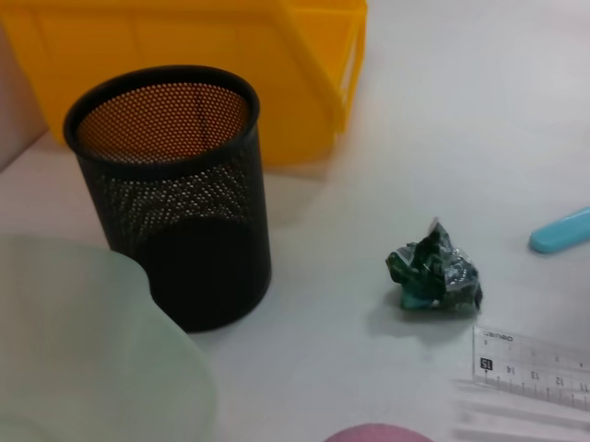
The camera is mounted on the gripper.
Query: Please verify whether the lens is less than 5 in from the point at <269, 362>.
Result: no
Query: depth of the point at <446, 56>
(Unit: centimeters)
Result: 49 cm
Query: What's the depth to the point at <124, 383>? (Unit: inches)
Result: 9 in
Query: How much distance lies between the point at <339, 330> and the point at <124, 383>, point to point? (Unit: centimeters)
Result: 10 cm
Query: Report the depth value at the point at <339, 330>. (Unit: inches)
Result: 11 in
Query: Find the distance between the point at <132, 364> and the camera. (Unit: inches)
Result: 9 in
